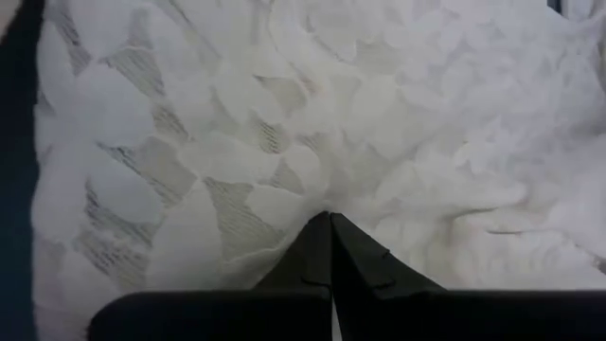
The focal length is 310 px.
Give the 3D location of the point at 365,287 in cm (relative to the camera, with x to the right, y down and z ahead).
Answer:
(1.2, 2.3, 6.3)

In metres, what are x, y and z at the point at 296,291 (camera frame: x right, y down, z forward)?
(-0.001, 0.014, 0.036)

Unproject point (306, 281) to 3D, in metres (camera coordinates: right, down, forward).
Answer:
(0.000, 0.021, 0.060)

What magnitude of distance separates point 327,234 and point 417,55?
9.3 cm

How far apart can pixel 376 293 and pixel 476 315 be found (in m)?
0.023

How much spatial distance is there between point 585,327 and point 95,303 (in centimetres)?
10.4

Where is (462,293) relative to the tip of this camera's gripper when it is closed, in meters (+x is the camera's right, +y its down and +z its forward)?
(0.008, -0.005, -0.074)

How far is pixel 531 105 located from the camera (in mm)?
169

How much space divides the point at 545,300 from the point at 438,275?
121 millimetres

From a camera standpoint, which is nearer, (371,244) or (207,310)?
(207,310)

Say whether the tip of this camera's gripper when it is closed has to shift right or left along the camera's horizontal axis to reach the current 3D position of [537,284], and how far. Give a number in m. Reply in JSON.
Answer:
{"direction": "right", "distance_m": 0.127}

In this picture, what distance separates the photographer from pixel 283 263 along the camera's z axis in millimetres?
68

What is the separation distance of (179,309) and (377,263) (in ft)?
0.149

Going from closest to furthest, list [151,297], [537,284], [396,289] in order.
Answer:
[151,297]
[396,289]
[537,284]

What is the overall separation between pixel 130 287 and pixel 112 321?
0.060 m

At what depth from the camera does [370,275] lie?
0.063 metres

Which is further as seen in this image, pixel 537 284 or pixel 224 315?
pixel 537 284

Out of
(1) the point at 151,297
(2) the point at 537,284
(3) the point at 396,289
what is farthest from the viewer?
(2) the point at 537,284

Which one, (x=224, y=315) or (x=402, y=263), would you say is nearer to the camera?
(x=224, y=315)

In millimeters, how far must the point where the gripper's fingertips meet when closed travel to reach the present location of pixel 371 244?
32

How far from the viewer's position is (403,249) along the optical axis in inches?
5.36

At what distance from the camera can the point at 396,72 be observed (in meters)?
0.129

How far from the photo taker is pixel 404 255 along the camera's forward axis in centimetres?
13.6

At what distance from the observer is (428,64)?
13.5cm

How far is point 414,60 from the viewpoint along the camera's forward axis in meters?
0.132

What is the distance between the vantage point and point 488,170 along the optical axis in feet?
0.519
